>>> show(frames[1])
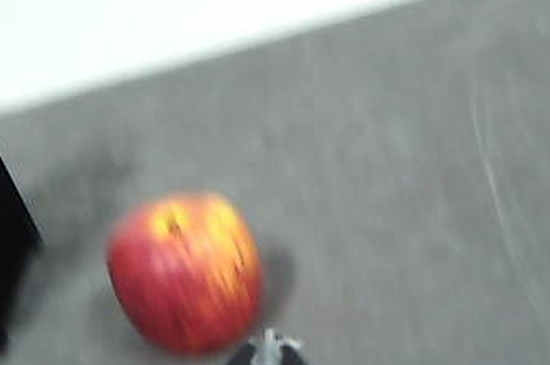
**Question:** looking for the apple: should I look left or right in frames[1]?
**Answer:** left

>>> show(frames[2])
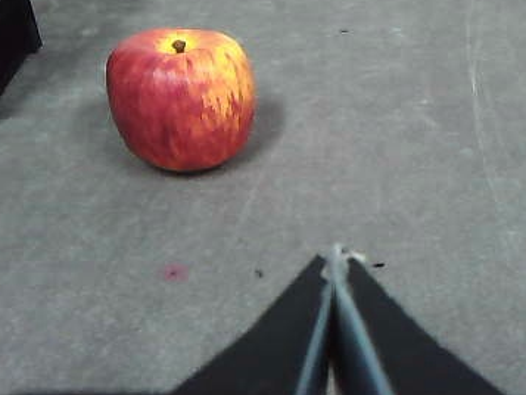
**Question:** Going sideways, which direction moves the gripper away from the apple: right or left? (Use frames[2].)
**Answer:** right

